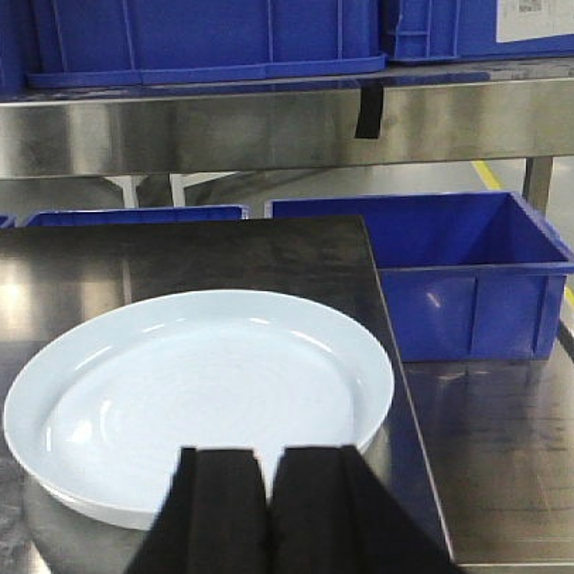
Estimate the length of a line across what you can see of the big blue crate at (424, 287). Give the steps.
Real size: about 26.0 cm
Opposite edges: (423, 195), (426, 359)
Size in the image = sqrt((426 - 423)^2 + (359 - 195)^2) = 164 px
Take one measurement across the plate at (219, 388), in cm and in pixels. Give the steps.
Real size: about 18.6 cm
Opposite edges: (14, 455), (375, 339)
Size in the image = sqrt((375 - 14)^2 + (455 - 339)^2) = 379 px
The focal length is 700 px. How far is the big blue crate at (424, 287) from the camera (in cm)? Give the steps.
Depth = focal length * real size / size in the image = 700 * 26.0 / 164 = 111.0 cm
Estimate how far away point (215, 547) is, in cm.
8.7
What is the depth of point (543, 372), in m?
1.040
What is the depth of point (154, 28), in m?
0.668
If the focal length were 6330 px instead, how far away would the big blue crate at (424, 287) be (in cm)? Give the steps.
Depth = focal length * real size / size in the image = 6330 * 26.0 / 164 = 1003.5 cm
